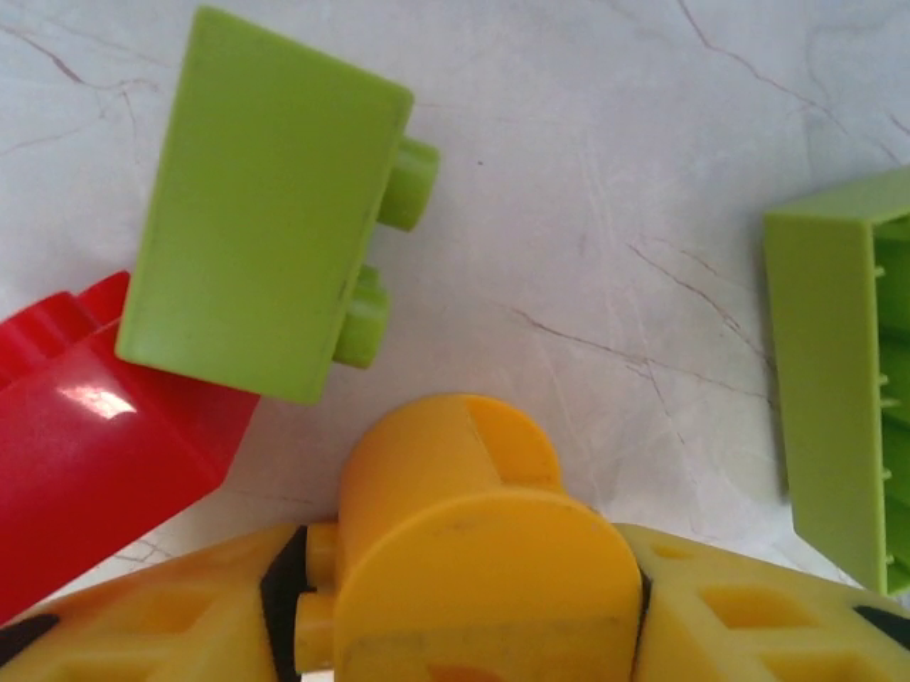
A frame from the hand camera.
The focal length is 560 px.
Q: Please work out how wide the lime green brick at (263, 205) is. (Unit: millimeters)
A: My estimate is 19 mm.
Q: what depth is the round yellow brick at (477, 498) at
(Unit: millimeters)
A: 61 mm.
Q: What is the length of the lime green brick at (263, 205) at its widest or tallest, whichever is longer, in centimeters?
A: Maybe 3.1 cm.
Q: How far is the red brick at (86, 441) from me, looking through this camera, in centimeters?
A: Depth: 5.2 cm.
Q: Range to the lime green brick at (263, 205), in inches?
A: Close to 2.0 in.
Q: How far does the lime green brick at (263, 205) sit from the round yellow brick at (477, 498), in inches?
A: About 1.5 in apart.
